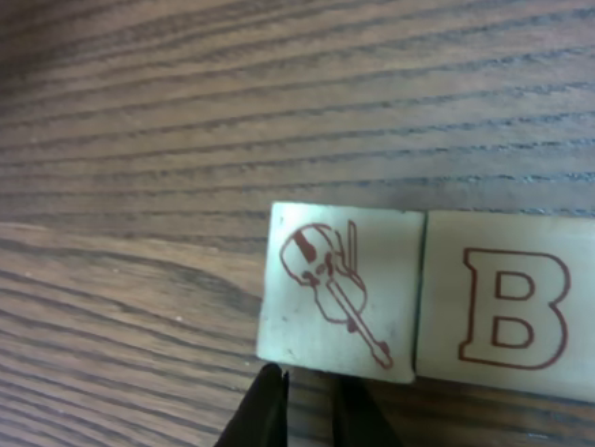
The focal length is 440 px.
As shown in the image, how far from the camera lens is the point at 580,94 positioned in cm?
9.7

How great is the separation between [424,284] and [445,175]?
0.040m

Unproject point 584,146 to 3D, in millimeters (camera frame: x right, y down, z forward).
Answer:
(65, -17, 96)

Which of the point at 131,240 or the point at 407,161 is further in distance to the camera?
the point at 131,240

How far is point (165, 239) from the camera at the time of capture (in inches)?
5.09

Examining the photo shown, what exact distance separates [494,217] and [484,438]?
0.056m

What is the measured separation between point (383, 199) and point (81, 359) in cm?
10.1

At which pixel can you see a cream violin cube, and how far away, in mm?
(341, 290), 80 mm

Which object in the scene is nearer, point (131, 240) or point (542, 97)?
point (542, 97)

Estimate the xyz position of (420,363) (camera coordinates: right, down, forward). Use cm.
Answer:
(2.1, 2.4, 7.5)

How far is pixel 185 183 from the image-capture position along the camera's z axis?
129 mm

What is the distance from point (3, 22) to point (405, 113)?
146mm

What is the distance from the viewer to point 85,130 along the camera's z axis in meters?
0.143

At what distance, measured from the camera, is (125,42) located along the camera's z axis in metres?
0.142

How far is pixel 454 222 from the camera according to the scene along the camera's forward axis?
2.96 inches

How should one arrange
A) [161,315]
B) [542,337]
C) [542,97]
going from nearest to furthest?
[542,337]
[542,97]
[161,315]

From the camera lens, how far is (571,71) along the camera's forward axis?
0.099m

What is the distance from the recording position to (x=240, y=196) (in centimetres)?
12.3
